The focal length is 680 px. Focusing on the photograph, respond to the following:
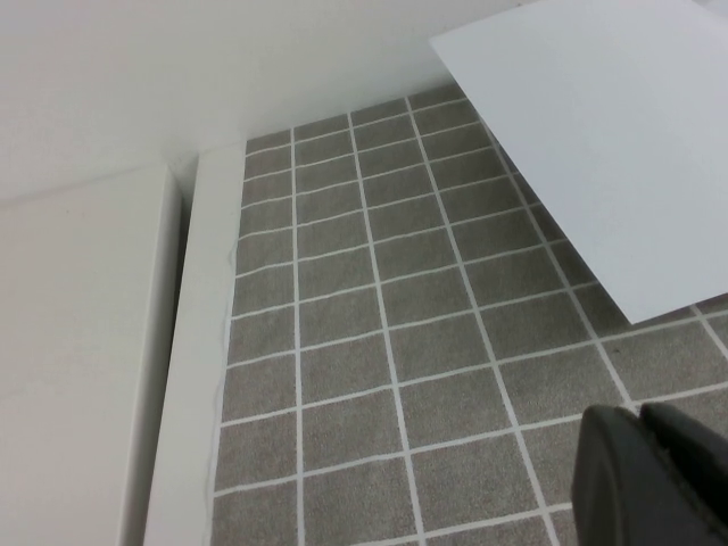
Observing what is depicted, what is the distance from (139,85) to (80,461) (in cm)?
30.0

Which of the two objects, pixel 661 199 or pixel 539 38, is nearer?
pixel 661 199

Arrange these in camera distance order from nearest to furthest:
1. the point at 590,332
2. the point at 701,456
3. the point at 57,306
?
1. the point at 701,456
2. the point at 590,332
3. the point at 57,306

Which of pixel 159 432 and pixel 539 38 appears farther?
pixel 539 38

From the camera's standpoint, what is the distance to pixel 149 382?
1.208 feet

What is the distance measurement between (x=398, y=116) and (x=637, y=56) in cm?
17.7

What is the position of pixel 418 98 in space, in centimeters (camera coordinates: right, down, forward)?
(4.6, -14.6, 54.3)

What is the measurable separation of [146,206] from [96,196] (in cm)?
6.0

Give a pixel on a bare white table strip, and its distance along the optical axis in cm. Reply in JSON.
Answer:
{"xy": [193, 375], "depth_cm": 35.6}

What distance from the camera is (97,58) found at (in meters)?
0.497

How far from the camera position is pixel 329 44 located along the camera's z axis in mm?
511

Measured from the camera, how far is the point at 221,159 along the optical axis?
0.543 metres

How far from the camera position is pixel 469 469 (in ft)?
0.905

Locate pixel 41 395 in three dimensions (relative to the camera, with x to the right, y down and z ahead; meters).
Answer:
(-0.171, 0.061, 0.372)

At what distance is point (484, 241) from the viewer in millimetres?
387

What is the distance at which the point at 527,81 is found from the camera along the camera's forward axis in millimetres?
422

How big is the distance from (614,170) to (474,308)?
101mm

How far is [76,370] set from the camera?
1.252 ft
